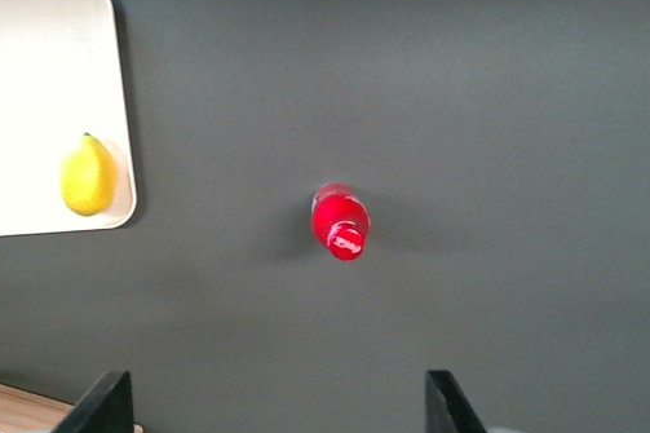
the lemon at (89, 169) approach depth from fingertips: 35.5 centimeters
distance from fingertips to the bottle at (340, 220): 24.1 centimeters
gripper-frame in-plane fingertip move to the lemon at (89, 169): Left 20.9 centimeters, up 4.8 centimeters
